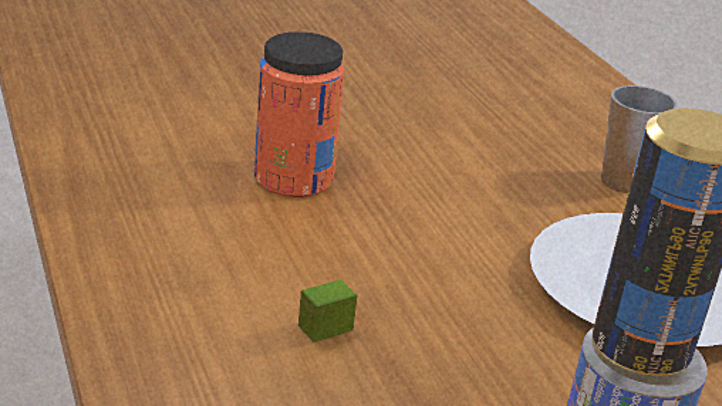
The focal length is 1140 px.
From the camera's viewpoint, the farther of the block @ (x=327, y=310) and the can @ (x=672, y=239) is the block.
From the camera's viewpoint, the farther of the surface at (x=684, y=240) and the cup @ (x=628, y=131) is the cup @ (x=628, y=131).
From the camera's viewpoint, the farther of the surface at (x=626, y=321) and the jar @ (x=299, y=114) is the jar @ (x=299, y=114).
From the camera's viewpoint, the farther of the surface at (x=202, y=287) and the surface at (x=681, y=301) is the surface at (x=202, y=287).
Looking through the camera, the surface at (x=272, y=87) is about 1126 mm away.
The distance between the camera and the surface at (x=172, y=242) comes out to 1089 mm.
